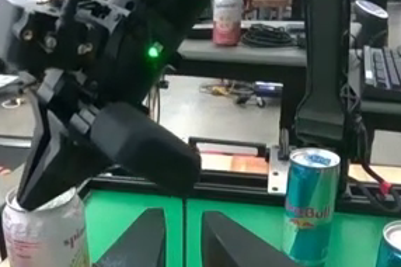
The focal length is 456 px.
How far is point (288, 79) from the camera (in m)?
0.954
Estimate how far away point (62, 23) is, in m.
0.241
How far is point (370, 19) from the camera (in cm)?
169.0
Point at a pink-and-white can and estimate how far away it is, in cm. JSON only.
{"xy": [44, 253], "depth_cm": 37.3}
